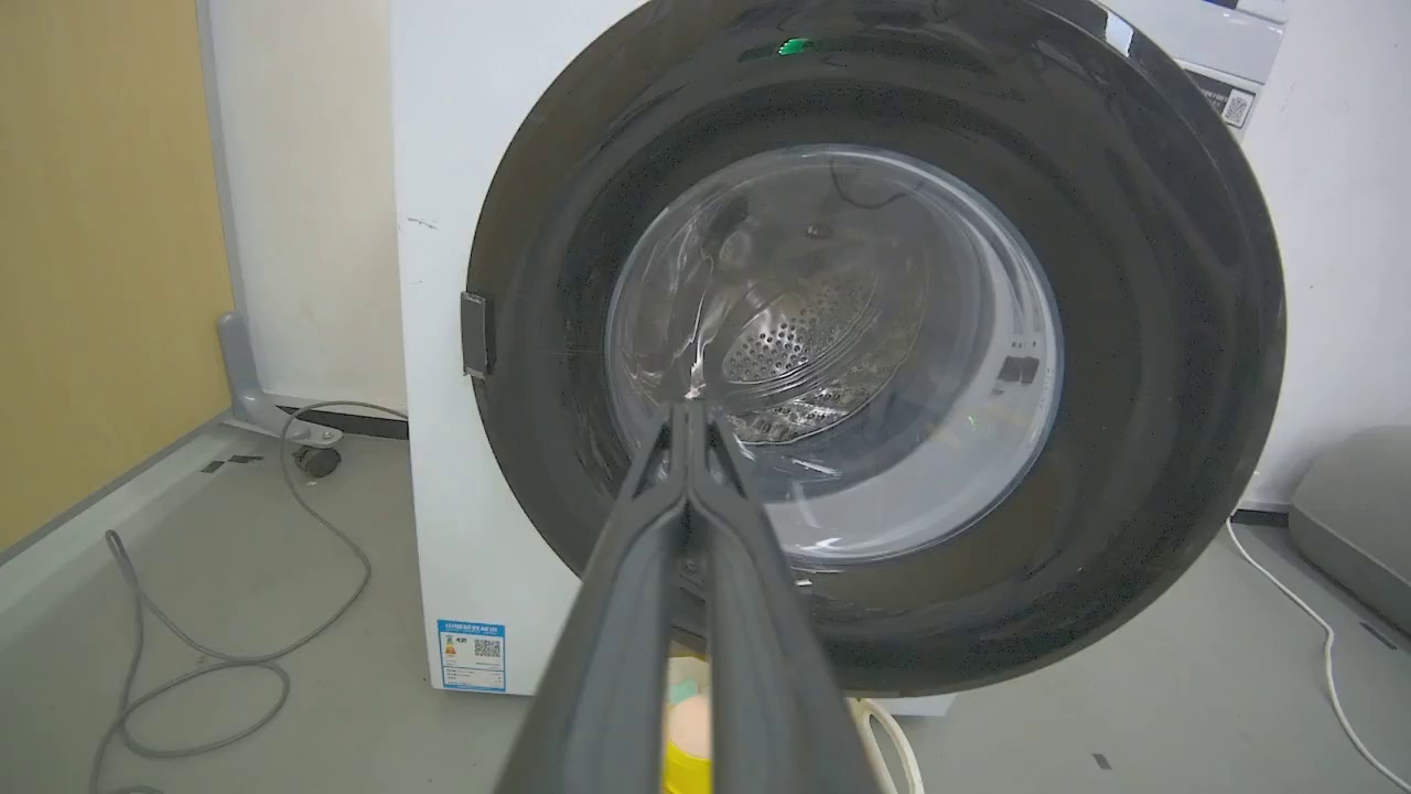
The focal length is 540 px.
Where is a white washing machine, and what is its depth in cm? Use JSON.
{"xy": [874, 218], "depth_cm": 41.0}
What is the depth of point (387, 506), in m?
0.888
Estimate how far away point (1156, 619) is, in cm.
88.5
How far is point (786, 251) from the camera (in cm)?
42.9
